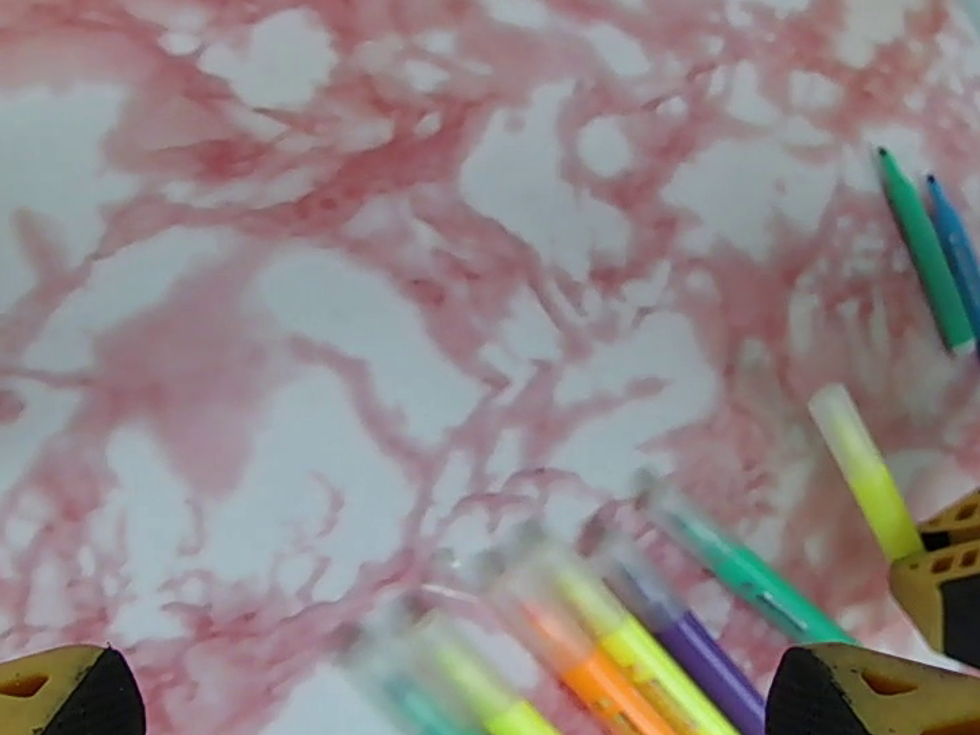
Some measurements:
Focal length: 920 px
Poking the green pen at <919, 236> so it drifts toward the yellow pen at <446, 658>: right or left side, as the camera sees it?

Right

To make the purple pen at <631, 576> as far from the camera as the green pen at <919, 236>, which way would the purple pen at <631, 576> need to move, toward the camera or away from the camera?

Away from the camera

Is the claim 'the green pen at <919, 236> is nearer the camera than the purple pen at <631, 576>' false?

Yes

To bring the yellow pen at <446, 658> horizontally closer to the green pen at <919, 236>, is moving it leftward in the image the wrong way?

Yes

